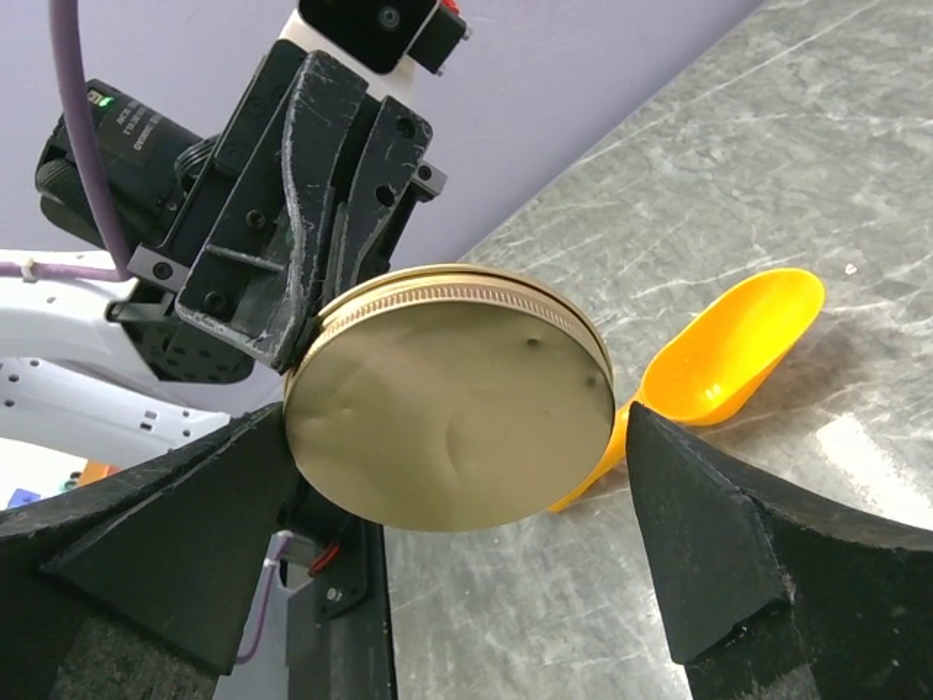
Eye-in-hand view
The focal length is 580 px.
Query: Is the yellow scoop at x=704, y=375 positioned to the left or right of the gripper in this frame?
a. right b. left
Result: a
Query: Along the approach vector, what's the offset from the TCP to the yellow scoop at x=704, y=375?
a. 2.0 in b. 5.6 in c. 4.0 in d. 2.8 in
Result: b
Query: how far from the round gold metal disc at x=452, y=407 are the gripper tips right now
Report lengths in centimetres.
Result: 1.7 cm
